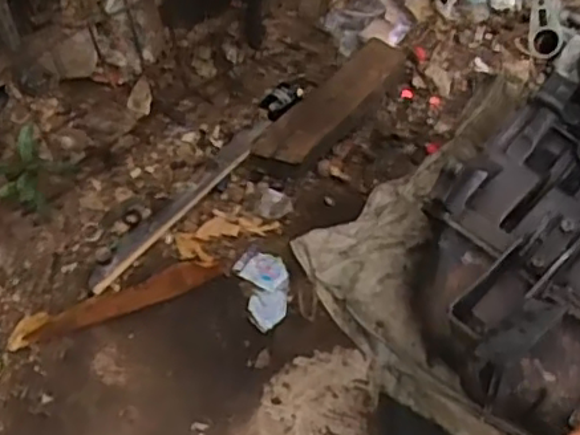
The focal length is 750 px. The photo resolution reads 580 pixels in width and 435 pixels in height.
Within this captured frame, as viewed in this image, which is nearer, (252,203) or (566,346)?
(566,346)

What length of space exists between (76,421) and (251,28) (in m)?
0.95

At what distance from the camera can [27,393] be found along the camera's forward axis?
1465 millimetres

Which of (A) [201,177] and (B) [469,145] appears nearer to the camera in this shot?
(B) [469,145]

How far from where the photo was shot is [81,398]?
4.732ft

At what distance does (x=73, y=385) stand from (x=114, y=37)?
2.315 feet

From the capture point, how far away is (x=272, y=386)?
145.9 centimetres

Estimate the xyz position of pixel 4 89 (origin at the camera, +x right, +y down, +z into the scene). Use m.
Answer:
(-0.586, -0.263, 1.544)

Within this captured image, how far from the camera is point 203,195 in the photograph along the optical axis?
5.481 ft

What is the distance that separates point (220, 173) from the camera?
1690mm

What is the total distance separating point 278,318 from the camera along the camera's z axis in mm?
1530

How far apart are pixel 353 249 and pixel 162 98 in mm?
834

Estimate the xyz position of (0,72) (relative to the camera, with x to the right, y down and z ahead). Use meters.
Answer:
(-0.589, -0.296, 1.530)

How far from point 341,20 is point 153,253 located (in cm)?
74.7

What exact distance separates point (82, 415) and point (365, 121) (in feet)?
2.98

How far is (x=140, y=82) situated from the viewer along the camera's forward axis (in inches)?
64.85

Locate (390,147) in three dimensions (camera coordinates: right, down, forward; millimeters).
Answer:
(244, -168, 1797)

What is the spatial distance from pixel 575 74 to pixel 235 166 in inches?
37.69

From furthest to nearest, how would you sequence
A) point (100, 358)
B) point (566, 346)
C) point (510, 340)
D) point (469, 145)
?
point (100, 358)
point (469, 145)
point (566, 346)
point (510, 340)

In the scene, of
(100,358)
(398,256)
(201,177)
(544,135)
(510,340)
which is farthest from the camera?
(201,177)

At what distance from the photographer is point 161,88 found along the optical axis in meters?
1.68

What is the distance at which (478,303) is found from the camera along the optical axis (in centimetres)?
76.5

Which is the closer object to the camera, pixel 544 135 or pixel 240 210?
pixel 544 135
